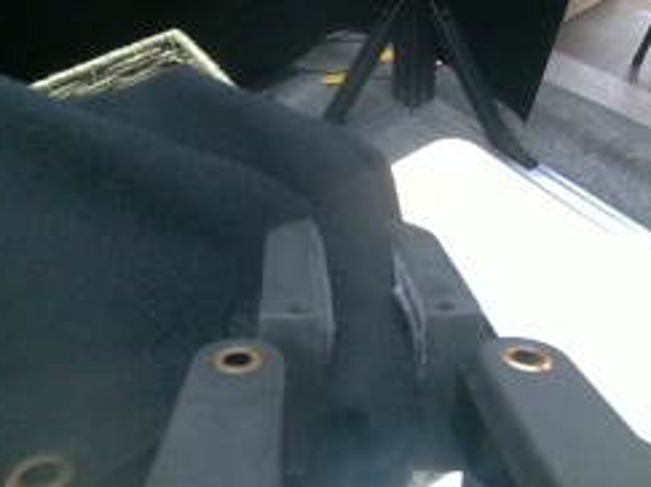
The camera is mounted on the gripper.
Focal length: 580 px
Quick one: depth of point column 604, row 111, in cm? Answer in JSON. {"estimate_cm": 146.1}
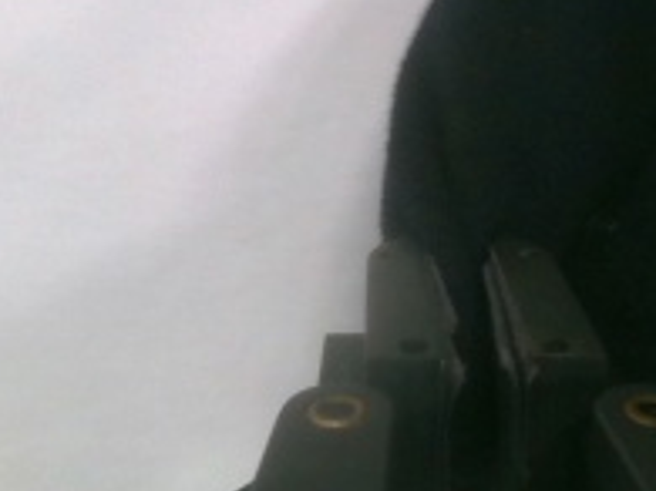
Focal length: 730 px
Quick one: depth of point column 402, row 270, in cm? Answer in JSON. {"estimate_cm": 10.7}
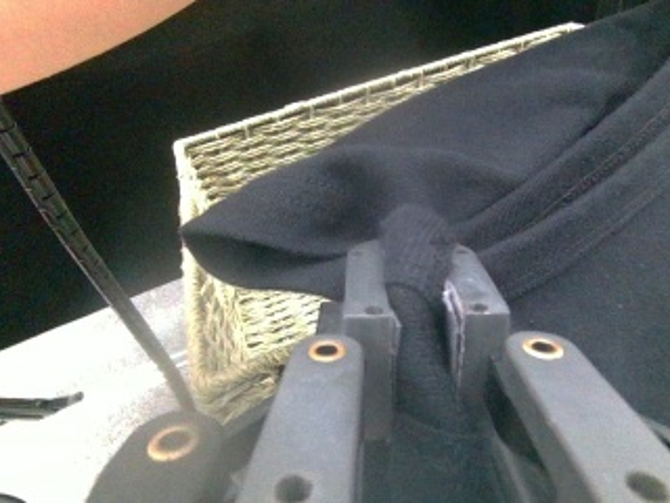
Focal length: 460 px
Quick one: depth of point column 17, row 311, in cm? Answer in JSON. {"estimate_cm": 127.9}
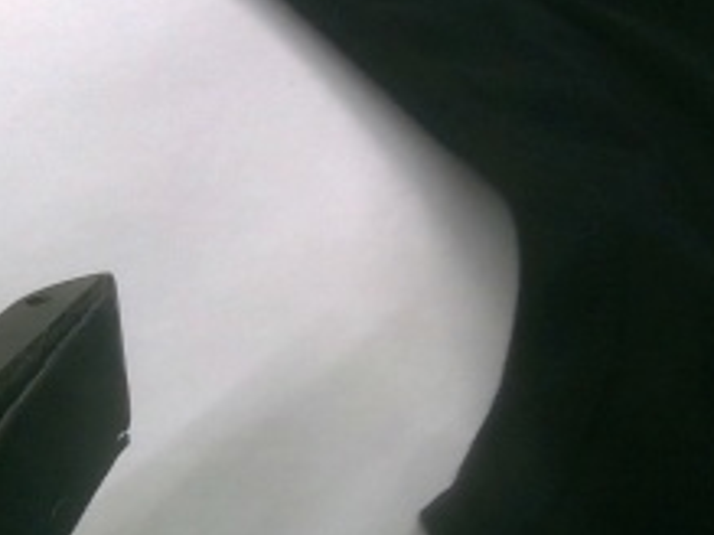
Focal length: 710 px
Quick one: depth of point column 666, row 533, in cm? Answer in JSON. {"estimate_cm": 11.9}
